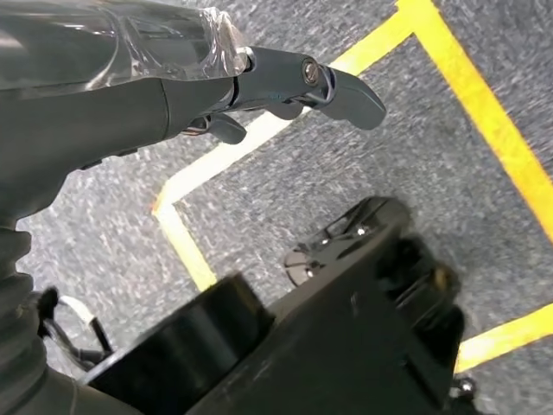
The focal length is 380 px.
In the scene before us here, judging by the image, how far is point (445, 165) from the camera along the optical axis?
0.452m

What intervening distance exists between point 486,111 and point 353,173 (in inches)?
6.65

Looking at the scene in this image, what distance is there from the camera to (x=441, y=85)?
0.439 meters

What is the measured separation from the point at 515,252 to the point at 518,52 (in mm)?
231

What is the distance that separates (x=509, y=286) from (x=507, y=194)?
4.55 inches

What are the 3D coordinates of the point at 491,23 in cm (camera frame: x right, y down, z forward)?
(24.3, -20.8, 41.5)

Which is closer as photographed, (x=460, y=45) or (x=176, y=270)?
(x=460, y=45)

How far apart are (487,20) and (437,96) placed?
0.316ft

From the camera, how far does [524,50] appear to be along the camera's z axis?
0.407 m

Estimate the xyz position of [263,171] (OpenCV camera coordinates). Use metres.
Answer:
(-0.019, -0.050, 0.526)

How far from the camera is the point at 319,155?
498 millimetres

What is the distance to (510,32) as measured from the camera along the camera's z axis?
409 mm

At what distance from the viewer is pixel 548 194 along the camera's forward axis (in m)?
0.422

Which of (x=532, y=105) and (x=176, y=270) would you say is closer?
(x=532, y=105)

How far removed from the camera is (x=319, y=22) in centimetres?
48.1

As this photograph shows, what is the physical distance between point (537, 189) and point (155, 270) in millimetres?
544

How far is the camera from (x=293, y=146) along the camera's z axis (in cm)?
50.9

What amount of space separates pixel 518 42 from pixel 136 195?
0.552m

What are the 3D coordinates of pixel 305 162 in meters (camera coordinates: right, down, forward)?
(0.039, -0.060, 0.504)

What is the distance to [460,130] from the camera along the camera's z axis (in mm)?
440
